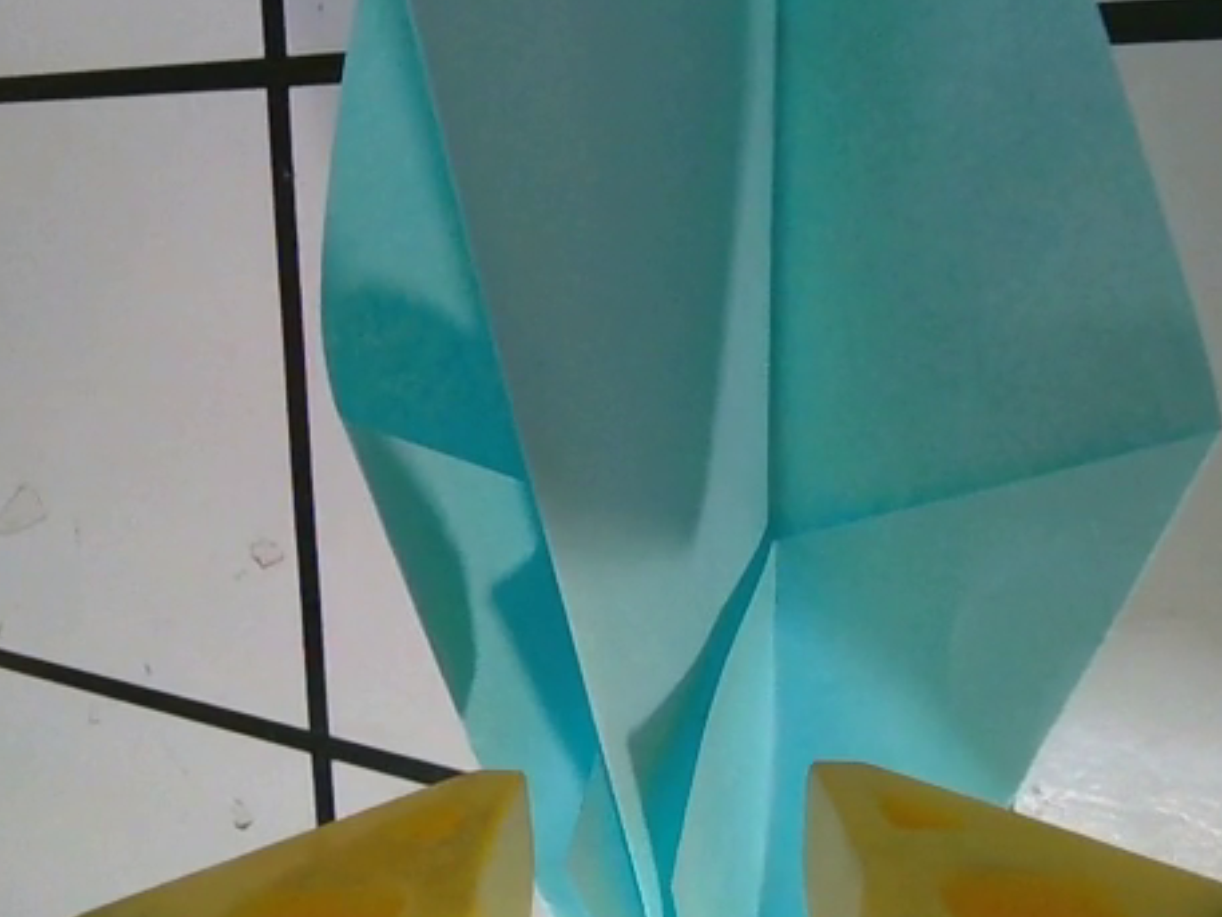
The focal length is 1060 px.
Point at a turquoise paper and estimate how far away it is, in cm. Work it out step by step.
Position in the image: (768, 362)
Edges: (348, 422), (1215, 422)
Size in the image = 1215 - 348 = 867 px
True size: about 9.4 cm
Distance = focal length * true size / size in the image = 1060 * 9.4 / 867 = 11.5 cm
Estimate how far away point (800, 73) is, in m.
0.107
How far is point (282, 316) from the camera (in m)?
0.151
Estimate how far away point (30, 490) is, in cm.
18.2
